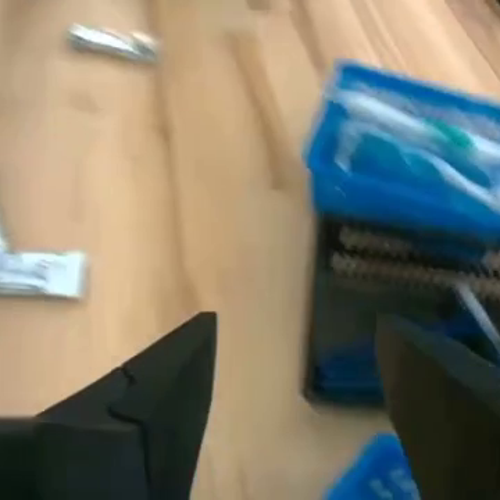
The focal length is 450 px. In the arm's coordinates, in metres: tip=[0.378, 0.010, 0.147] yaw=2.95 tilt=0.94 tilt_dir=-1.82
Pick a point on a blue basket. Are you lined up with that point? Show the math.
Blue basket: at (375, 199)
Spot straight below the gripper: (260, 447)
Error right in the image ≈ 0.069 m
Error up in the image ≈ 0.140 m
Image right, in the arm's axes = (cos(yaw), sin(yaw)) = (cos(2.95), sin(2.95)) = (-0.982, 0.190)
Image up, in the arm's axes = (-sin(yaw), cos(yaw)) = (-0.190, -0.982)
Move = error right × image right + error up × image up = 0.069 × (-0.982, 0.190) + 0.140 × (-0.190, -0.982) = (-0.094, -0.124) m
Goal = tip + move = (0.378, 0.010) + (-0.094, -0.124) = (0.284, -0.114) m
Length of the move = √((-0.094)² + (-0.124)²) = 0.156 m
Lined up (within 0.02 m)? 0.156 ≥ 0.02, so no
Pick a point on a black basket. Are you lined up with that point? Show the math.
Black basket: at (392, 271)
Spot straight below the gripper: (260, 447)
Error right in the image ≈ 0.084 m
Error up in the image ≈ 0.105 m
Image right, in the arm's axes = (cos(yaw), sin(yaw)) = (cos(2.95), sin(2.95)) = (-0.982, 0.190)
Image up, in the arm's axes = (-sin(yaw), cos(yaw)) = (-0.190, -0.982)
Move = error right × image right + error up × image up = 0.084 × (-0.982, 0.190) + 0.105 × (-0.190, -0.982) = (-0.102, -0.087) m
Goal = tip + move = (0.378, 0.010) + (-0.102, -0.087) = (0.276, -0.077) m
Length of the move = √((-0.102)² + (-0.087)²) = 0.134 m
Lined up (within 0.02 m)? 0.134 ≥ 0.02, so no
